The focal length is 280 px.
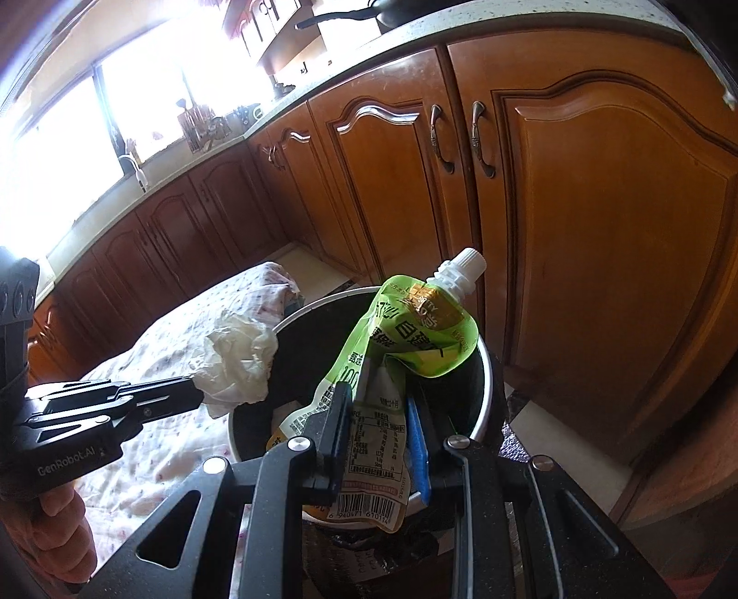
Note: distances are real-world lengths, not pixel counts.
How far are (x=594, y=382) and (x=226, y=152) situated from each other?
66.15 inches

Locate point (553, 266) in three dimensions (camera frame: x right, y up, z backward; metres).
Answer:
(0.252, 0.071, -0.341)

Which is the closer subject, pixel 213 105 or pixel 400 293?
pixel 400 293

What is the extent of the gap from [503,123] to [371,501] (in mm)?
391

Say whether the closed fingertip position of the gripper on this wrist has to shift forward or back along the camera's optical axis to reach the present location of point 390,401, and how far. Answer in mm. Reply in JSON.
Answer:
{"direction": "back", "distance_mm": 19}

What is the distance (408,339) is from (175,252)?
5.166 ft

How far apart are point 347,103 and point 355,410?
583 millimetres

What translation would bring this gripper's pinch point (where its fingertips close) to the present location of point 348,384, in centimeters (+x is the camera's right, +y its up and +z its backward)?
(-1.2, 0.9, 1.7)

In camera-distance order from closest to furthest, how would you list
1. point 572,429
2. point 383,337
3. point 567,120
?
point 383,337 → point 567,120 → point 572,429

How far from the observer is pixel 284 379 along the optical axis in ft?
0.822

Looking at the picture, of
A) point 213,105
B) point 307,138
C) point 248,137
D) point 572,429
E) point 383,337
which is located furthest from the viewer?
point 213,105

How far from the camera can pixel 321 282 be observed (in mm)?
1155

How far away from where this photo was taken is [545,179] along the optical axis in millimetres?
273

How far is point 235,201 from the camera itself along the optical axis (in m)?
1.296

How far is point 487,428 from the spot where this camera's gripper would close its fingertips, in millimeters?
70

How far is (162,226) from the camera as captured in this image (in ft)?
3.635

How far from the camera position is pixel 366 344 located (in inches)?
4.61

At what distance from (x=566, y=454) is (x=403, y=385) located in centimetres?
55.8

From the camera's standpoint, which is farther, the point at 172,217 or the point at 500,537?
the point at 172,217

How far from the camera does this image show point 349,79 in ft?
1.291

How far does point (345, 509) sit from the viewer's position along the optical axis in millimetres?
88

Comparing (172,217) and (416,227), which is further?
(172,217)

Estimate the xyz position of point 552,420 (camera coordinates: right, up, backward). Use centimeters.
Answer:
(38.3, -22.5, -49.6)

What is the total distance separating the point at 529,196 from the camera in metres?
0.308

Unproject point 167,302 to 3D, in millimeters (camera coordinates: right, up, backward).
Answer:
(-1164, 82, -1283)

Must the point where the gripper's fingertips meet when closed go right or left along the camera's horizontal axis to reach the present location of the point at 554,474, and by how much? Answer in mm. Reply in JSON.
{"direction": "right", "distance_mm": 50}

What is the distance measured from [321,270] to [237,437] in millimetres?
1115
